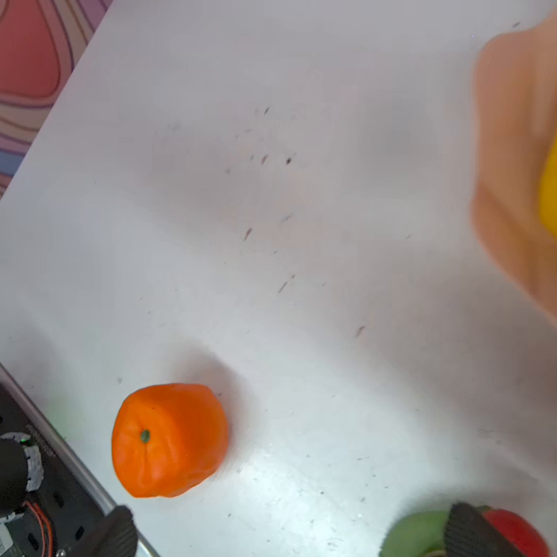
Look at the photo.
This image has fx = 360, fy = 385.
### After a horizontal flip of this photo, the gripper would be on which side of the small orange at (172, 422): right or left? Format: JSON
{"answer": "left"}

### If I slice the image with a vertical cut through the gripper, which piece, right or left, would contain the small orange at (172, 422)? Format: JSON
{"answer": "left"}

